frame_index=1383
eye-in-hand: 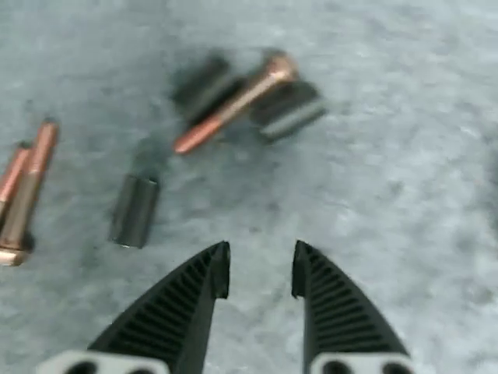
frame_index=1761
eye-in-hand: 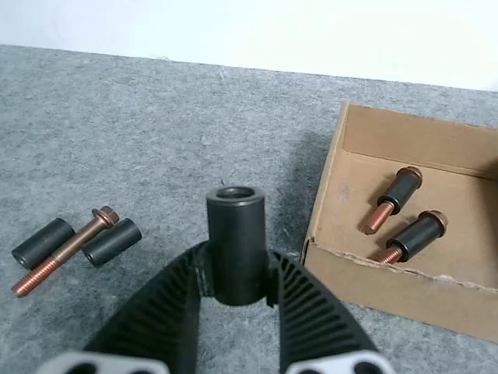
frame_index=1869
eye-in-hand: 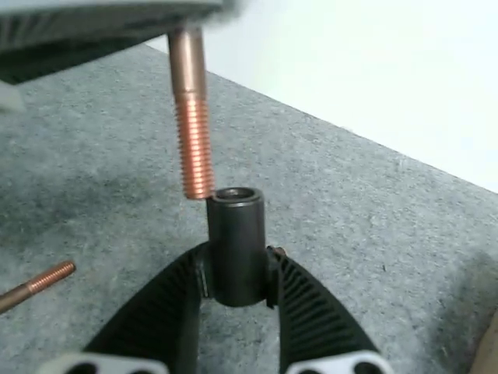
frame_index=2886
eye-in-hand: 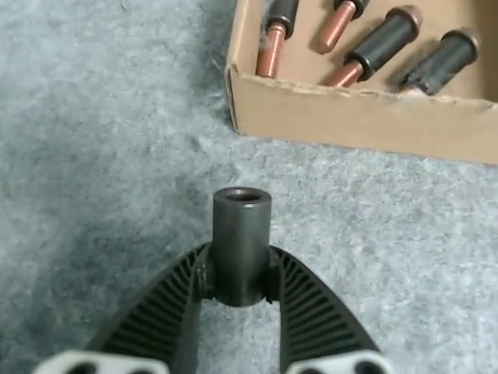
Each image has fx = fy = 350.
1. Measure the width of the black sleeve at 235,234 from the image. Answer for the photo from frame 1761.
2.0 centimetres
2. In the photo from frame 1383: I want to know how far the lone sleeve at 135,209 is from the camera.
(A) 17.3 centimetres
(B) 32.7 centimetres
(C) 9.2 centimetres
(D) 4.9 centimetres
A
